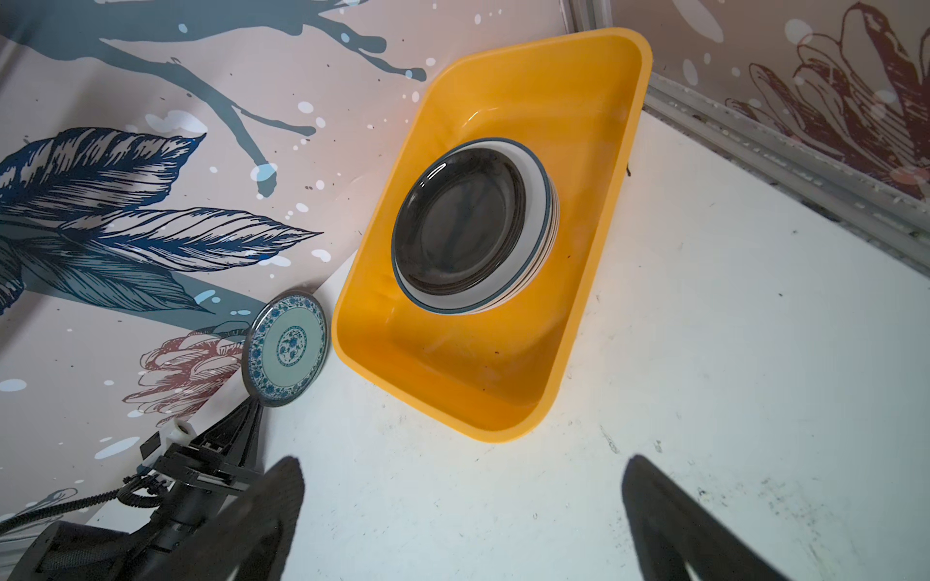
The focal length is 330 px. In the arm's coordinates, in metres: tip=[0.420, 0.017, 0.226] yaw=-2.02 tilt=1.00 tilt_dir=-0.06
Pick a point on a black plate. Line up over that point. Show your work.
Black plate: at (463, 210)
Going straight down, the gripper lands at: (594, 453)
Offset right in the image ≈ -0.082 m
Offset up in the image ≈ 0.212 m
Image right, in the arm's axes = (cos(yaw), sin(yaw)) = (cos(-2.02), sin(-2.02)) = (-0.434, -0.901)
Image up, in the arm's axes = (-sin(yaw), cos(yaw)) = (0.901, -0.434)
Move = offset right × image right + offset up × image up = -0.082 × (-0.434, -0.901) + 0.212 × (0.901, -0.434) = (0.227, -0.018) m
New position = tip + move = (0.420, 0.017) + (0.227, -0.018) = (0.647, -0.001) m
Length of the move = √(0.227² + (-0.018)²) = 0.228 m
Lined up already (within 0.02 m)? 0.228 ≥ 0.02, so no
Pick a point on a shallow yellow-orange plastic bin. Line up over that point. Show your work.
Shallow yellow-orange plastic bin: at (557, 93)
Going straight down, the gripper lands at: (594, 453)
Offset right in the image ≈ 0.024 m, ignoring height (the point only appears left of the landing spot because of the viewpoint)
Offset up in the image ≈ 0.339 m
Image right, in the arm's axes = (cos(yaw), sin(yaw)) = (cos(-2.02), sin(-2.02)) = (-0.434, -0.901)
Image up, in the arm's axes = (-sin(yaw), cos(yaw)) = (0.901, -0.434)
Move = offset right × image right + offset up × image up = 0.024 × (-0.434, -0.901) + 0.339 × (0.901, -0.434) = (0.295, -0.169) m
New position = tip + move = (0.420, 0.017) + (0.295, -0.169) = (0.715, -0.152) m
Length of the move = √(0.295² + (-0.169)²) = 0.340 m
Lined up already (within 0.02 m)? 0.340 ≥ 0.02, so no
